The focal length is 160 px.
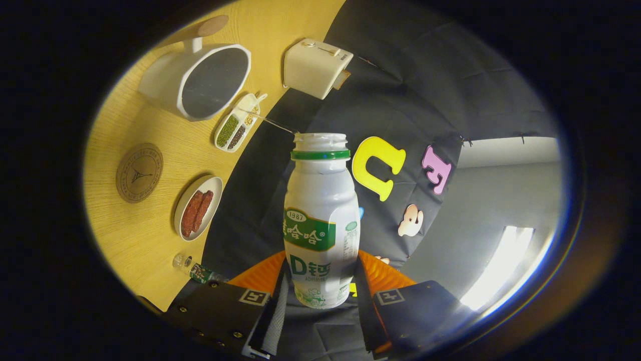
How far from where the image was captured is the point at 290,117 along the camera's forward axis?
2.473ft

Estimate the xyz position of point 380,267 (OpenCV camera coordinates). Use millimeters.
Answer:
(42, 69, 103)

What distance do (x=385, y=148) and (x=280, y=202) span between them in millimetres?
700

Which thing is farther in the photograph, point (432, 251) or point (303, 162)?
point (432, 251)

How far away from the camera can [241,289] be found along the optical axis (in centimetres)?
6.4

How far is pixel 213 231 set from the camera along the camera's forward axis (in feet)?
2.346

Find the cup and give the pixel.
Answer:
(200, 82)

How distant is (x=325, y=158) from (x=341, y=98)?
0.917 m

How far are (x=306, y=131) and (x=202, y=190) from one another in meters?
0.581

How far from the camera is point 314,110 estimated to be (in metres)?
0.781

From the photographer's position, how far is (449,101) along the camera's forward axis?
803 mm

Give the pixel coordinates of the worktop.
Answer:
[145,235]

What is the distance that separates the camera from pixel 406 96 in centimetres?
92.7

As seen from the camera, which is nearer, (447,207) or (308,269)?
(308,269)

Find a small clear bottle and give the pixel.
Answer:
(193, 268)

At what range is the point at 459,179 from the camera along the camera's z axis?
55.90 inches

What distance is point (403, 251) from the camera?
108.3cm

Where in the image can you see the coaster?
[139,172]

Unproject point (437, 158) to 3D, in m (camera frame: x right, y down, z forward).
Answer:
(0.908, -0.263, 1.084)

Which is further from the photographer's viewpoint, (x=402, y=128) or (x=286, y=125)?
(x=402, y=128)

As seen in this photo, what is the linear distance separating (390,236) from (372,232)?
17.1cm
